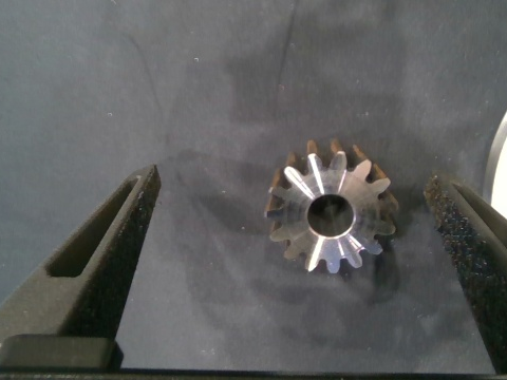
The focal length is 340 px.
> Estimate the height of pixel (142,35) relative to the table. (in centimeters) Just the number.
0.0
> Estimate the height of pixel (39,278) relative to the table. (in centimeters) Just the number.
6.9
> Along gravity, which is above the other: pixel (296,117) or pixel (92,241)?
pixel (92,241)
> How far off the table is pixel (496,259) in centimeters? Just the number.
5.0
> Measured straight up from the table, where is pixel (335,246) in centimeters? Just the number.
2.5
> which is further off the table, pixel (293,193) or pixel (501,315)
pixel (501,315)
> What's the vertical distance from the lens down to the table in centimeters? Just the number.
12.8
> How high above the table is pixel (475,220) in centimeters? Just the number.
3.6
